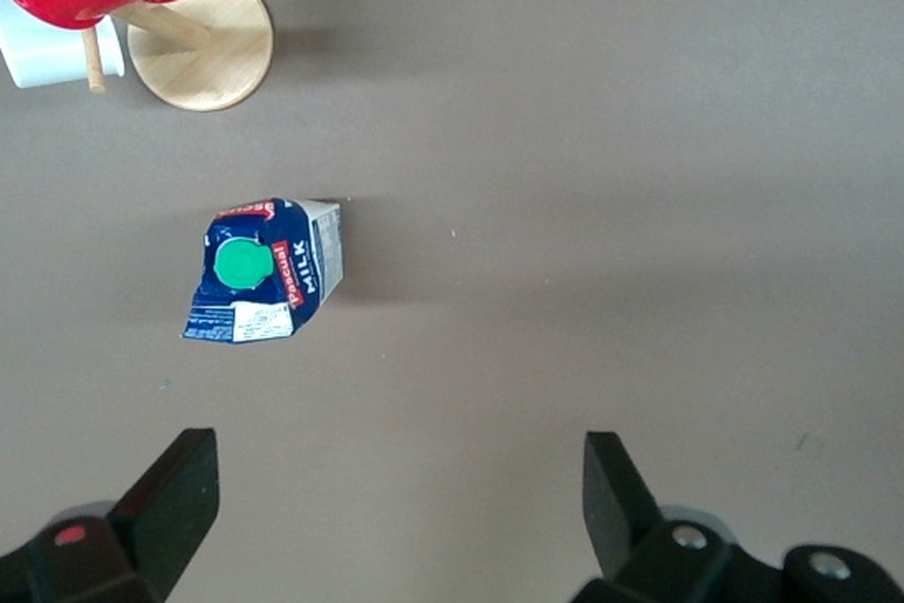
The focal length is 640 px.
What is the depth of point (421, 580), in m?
0.647
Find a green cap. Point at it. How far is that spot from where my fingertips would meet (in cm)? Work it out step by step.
Where the fingertips would meet: at (400, 471), depth ≈ 16.4 cm
Green cap: at (242, 259), depth ≈ 40.1 cm
Ahead = object depth - fingertip depth = 40.1 - 16.4 = 23.7 cm
Right of the fingertips ≈ -11.4 cm
Down from the fingertips ≈ -4.3 cm
Distance = √(ahead² + right² + down²) = √(23.7² + (-11.4)² + (-4.3)²) = 26.6 cm
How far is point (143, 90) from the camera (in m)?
0.574
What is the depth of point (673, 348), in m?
0.617
